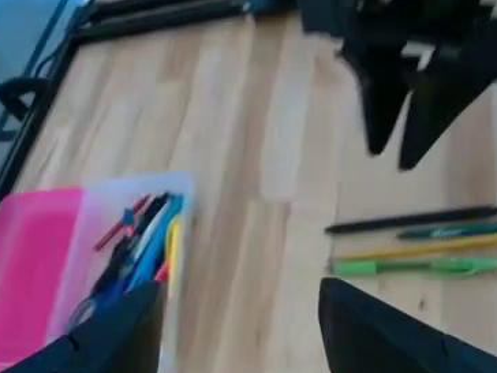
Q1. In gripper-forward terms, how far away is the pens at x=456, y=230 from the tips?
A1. Roughly 25.2 cm.

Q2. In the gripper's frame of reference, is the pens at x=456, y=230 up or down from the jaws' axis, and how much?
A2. Move the gripper 7.6 cm down.

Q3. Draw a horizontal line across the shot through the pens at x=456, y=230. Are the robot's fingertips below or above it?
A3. In the shot, the robot's fingertips are below the pens at x=456, y=230.

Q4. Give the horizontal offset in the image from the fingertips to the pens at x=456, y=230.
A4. Something like 20.4 cm right.

